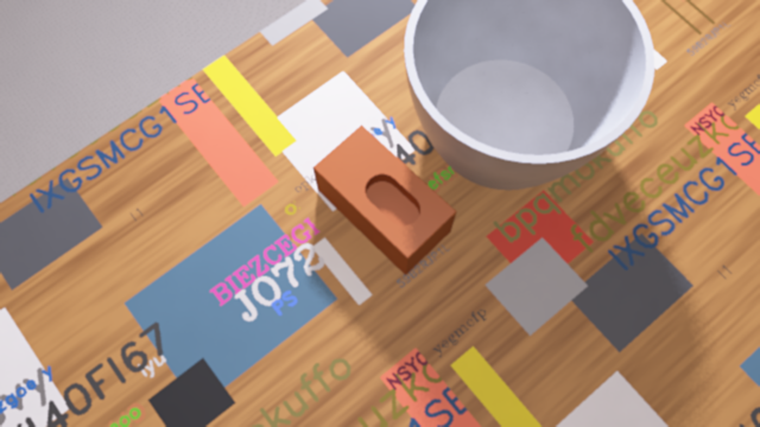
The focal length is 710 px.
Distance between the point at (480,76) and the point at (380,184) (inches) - 4 in
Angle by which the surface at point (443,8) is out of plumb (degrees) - 9 deg
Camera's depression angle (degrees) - 70 deg
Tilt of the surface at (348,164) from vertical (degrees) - 90 deg
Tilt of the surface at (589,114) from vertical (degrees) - 17 deg
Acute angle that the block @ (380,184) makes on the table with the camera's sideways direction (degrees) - 45 deg
